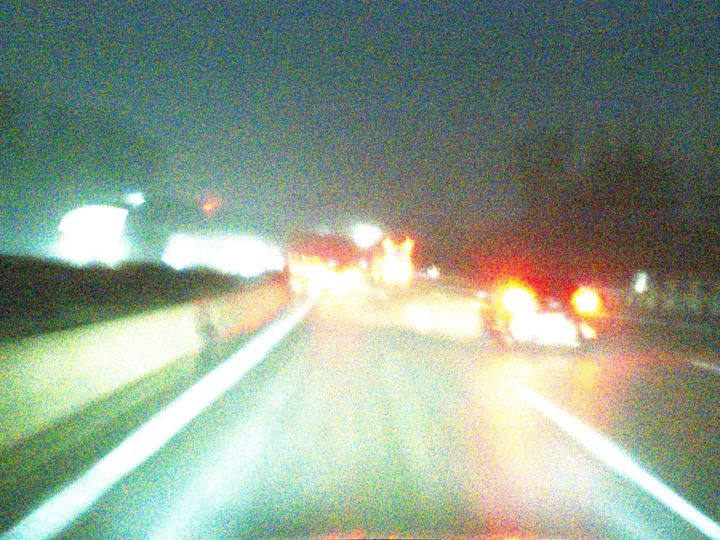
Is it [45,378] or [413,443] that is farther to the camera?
[45,378]

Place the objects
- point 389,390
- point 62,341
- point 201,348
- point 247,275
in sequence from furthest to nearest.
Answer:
point 247,275 > point 201,348 > point 389,390 > point 62,341

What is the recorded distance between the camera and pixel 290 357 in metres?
12.1

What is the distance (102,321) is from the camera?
9.03 metres

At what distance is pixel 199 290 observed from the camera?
16.1 meters

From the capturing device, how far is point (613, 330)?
12.2m

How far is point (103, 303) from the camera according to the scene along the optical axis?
999cm

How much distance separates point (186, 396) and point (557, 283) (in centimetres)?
675

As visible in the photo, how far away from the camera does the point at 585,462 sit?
19.3 feet

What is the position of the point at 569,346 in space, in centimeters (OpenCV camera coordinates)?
(350, 121, 1204)

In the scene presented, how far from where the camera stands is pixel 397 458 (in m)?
5.79

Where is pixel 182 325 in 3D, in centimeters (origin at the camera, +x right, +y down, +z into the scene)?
(-312, 93, 1283)

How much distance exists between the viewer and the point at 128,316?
997 centimetres

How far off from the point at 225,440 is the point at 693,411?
4847 mm

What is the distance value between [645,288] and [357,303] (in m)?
13.5

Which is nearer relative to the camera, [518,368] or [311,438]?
[311,438]

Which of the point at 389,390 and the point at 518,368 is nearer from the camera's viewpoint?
the point at 389,390

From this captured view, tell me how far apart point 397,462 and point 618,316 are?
775 cm

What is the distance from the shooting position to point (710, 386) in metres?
9.47

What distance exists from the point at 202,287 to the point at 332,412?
9.10 m

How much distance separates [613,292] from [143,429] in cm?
838

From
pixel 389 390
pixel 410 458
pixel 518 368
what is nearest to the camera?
pixel 410 458

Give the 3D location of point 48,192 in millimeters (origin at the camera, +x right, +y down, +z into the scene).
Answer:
(-30020, -7146, 70875)
